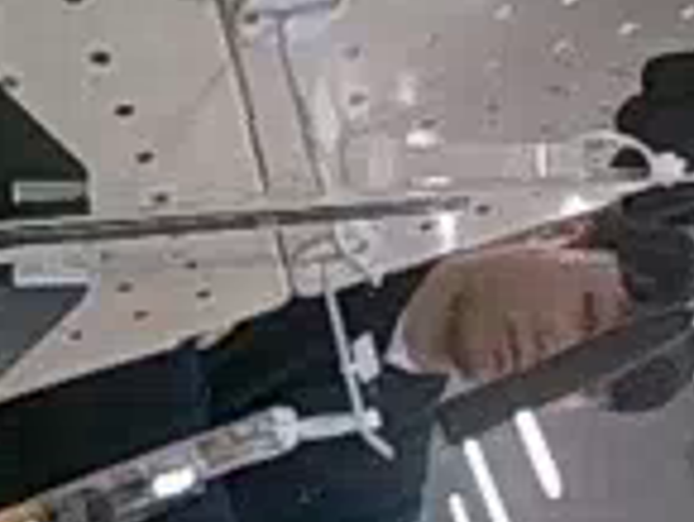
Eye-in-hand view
The photo places the spot at [595, 55] at a depth of 421 millimeters.
The depth of the spot at [490, 79] exceeds that of the spot at [193, 59] by 59 millimeters.
Of the two, the spot at [107, 112] and the spot at [677, 332], the one nearest the camera is the spot at [107, 112].
The spot at [509, 21] is at a depth of 386 millimeters.
In camera coordinates, the spot at [294, 64] has a depth of 373 millimeters.
The distance of the spot at [490, 79] from the spot at [193, 59] is about 123 millimeters.
